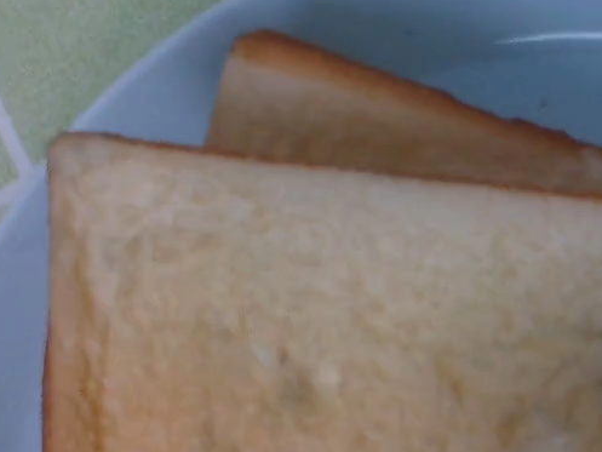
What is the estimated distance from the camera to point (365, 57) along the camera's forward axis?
0.538ft

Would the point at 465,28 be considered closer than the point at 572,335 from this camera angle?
No

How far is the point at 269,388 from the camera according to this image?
12.3 centimetres

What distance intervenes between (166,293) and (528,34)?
0.067 metres

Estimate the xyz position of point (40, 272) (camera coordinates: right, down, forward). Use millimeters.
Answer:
(-38, 7, 171)

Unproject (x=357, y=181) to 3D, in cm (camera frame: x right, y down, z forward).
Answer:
(0.6, -0.5, 12.4)

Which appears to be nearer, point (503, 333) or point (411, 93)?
point (503, 333)

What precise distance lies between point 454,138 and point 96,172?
42 mm

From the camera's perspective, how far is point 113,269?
12.8cm

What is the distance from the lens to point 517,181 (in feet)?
0.434

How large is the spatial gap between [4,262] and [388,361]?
7.2 centimetres

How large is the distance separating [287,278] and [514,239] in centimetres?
2.6

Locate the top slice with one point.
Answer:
(462,417)

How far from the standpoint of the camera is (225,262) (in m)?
0.125

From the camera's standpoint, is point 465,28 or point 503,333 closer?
point 503,333

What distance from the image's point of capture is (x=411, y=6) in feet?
0.522

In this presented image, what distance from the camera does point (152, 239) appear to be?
0.127m

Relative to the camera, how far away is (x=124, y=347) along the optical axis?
0.127 m
